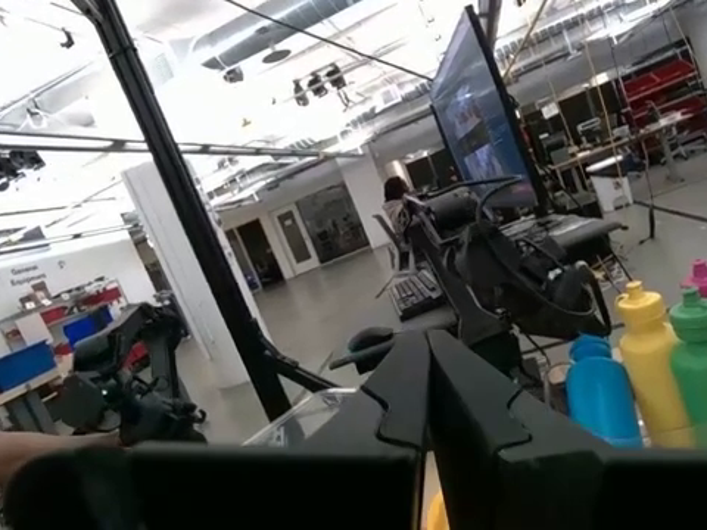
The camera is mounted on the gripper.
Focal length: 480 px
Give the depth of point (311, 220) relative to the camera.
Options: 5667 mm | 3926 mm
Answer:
5667 mm
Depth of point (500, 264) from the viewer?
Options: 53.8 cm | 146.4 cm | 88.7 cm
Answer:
53.8 cm
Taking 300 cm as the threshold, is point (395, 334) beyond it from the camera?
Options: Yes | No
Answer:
No
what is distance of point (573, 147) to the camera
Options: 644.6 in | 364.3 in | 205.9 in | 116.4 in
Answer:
205.9 in
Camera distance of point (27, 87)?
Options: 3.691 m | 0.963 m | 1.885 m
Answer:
3.691 m
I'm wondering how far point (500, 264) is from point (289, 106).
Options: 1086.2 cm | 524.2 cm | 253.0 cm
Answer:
524.2 cm
